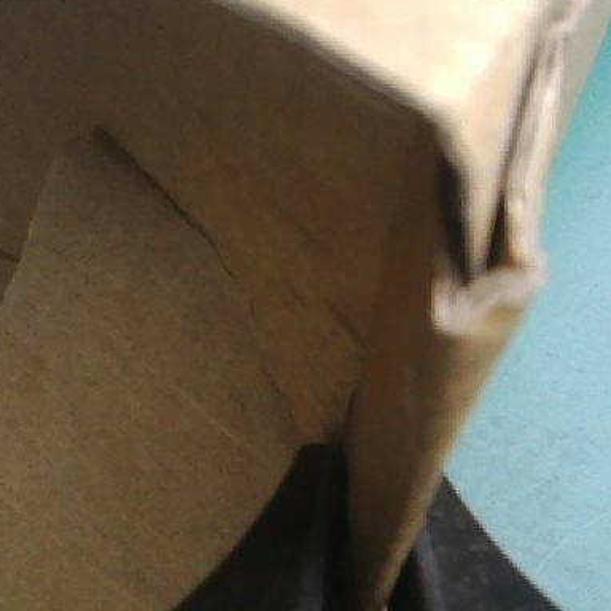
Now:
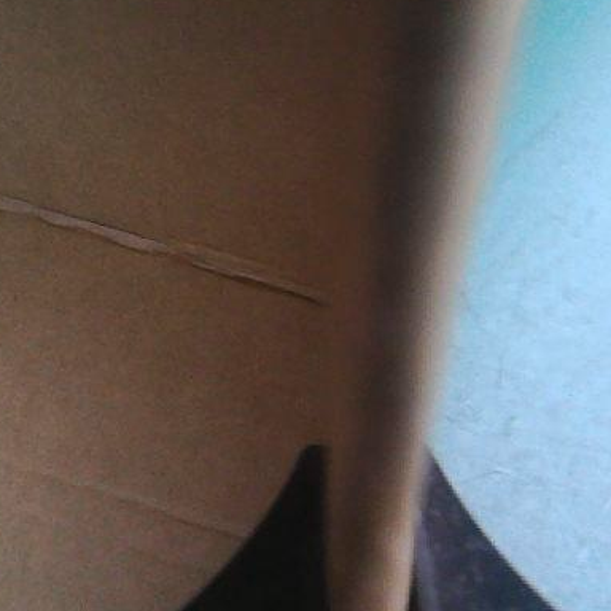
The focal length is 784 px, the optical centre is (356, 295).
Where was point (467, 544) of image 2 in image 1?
on the gripper
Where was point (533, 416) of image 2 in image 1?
hidden
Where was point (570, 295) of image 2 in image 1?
[498, 422]
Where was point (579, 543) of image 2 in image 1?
out of view
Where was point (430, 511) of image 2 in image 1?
on the gripper
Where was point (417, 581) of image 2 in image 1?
on the gripper
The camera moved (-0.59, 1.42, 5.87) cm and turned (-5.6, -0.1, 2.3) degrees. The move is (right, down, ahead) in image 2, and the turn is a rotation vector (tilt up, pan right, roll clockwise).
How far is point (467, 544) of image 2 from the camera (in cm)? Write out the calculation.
Match in image 1: it moves with the camera, so can't triangulate
Estimated depth ≈ 8.9 cm
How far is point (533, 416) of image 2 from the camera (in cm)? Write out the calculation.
Match in image 1: hidden, so can't triangulate
Estimated depth ≈ 18.3 cm
